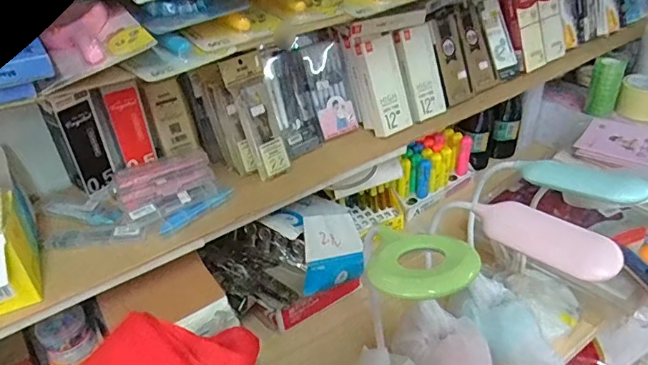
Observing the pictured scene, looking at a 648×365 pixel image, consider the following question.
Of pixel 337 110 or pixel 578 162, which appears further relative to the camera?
pixel 578 162

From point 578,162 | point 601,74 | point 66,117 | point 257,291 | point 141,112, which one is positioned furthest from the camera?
point 601,74

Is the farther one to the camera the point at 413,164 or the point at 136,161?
the point at 413,164

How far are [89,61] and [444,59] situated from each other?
1.952ft

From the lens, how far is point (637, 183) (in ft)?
1.464

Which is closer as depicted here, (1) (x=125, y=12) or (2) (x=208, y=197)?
(1) (x=125, y=12)

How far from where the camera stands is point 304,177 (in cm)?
72.7

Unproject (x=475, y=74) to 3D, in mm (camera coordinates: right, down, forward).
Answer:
(279, -198, 905)

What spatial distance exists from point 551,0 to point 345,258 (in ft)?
2.336

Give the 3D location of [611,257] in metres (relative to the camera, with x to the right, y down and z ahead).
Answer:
(0.242, 0.063, 0.415)

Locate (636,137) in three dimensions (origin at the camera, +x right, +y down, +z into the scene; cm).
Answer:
(57.9, -8.4, 91.2)

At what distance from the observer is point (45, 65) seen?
1.370ft

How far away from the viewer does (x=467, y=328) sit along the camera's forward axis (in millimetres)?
643

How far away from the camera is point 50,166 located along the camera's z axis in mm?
671

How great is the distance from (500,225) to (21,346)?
2.128 feet

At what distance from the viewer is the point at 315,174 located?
0.736m

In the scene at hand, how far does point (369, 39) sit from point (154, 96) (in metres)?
0.336

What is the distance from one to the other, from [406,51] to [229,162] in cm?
34.1

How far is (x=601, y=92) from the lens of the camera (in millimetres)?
1078

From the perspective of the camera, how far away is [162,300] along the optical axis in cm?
64.2

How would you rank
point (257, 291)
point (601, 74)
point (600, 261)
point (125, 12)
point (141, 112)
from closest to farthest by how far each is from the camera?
point (600, 261) → point (125, 12) → point (141, 112) → point (257, 291) → point (601, 74)

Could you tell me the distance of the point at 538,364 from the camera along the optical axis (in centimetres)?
63.2

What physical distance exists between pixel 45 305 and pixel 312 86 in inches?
18.17
